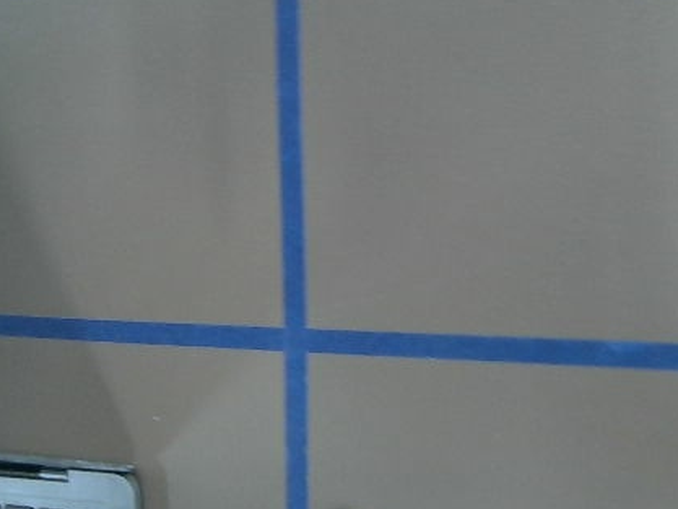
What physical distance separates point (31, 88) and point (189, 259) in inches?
4.20

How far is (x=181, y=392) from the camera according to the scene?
1.073 ft

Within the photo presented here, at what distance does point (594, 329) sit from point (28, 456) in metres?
0.260

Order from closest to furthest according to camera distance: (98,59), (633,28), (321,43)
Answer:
(633,28) → (321,43) → (98,59)

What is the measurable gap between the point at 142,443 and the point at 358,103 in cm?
17.7

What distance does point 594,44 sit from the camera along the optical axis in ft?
0.858

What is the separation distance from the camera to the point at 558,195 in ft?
0.888

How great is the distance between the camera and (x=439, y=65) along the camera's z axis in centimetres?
27.9

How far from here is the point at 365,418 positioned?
11.92 inches

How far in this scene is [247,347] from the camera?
315 millimetres

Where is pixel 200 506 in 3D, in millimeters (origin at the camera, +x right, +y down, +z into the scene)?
(-60, 110, 330)

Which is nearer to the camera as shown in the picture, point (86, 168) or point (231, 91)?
point (231, 91)

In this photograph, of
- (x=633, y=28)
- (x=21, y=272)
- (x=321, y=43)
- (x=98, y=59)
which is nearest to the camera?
(x=633, y=28)

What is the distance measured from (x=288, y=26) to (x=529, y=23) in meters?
0.093

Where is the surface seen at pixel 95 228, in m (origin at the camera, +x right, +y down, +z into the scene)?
(-0.107, -0.012, 0.332)

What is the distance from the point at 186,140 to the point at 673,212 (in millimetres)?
191

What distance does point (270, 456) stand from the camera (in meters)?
0.317

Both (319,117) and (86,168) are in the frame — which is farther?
(86,168)

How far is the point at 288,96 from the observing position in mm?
298

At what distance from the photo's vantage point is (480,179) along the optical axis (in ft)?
0.914

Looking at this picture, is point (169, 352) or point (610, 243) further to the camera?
point (169, 352)

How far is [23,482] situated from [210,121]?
0.610 ft

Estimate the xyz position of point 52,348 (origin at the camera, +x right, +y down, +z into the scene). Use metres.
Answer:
(-0.131, 0.043, 0.345)
